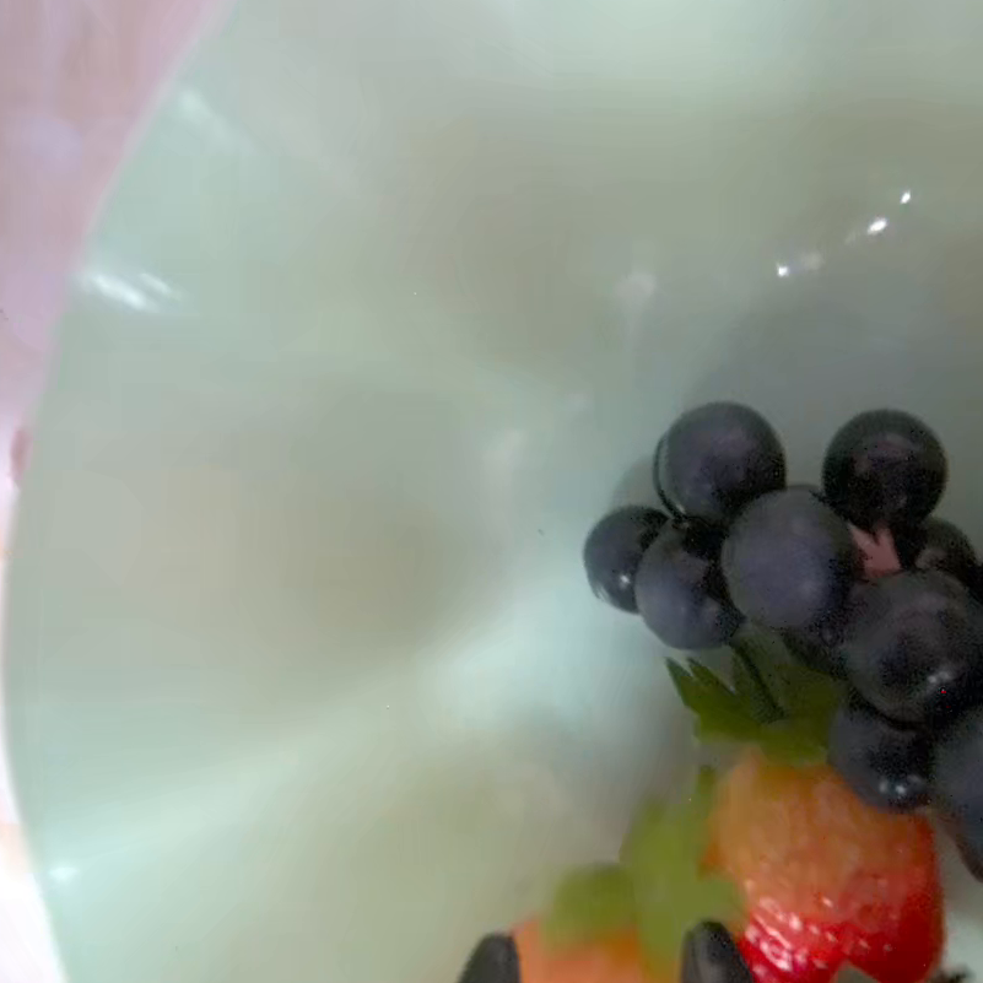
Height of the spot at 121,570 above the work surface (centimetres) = 5.9
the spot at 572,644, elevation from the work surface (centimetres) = 0.0
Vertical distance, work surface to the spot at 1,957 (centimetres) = 0.0
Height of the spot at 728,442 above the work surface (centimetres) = 3.7
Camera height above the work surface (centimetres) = 15.9
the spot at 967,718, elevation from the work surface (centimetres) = 5.1
